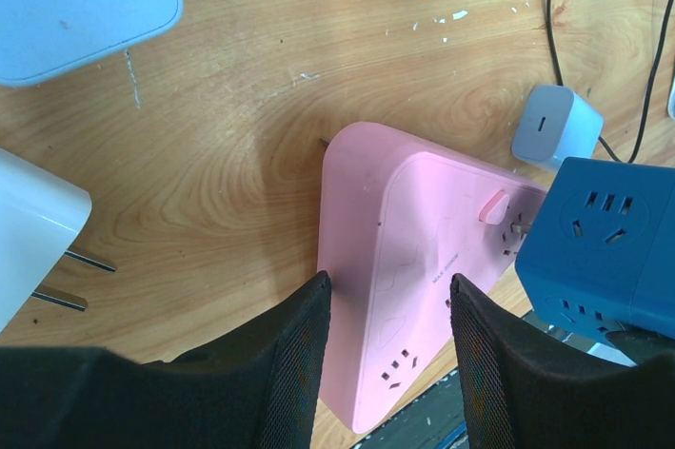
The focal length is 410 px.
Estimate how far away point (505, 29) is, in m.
0.20
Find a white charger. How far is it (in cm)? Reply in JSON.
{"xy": [20, 230], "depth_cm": 8.9}
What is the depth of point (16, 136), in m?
0.10
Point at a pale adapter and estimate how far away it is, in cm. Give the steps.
Position in the image: (556, 126)
Endpoints: (544, 169), (573, 90)
Span in pixels = sqrt((573 - 544)**2 + (169 - 90)**2) = 84 px
Real span ~ 4.2 cm
Distance = focal length * real span / span in pixels = 410 * 4.2 / 84 = 20.5 cm
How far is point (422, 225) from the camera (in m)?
0.14
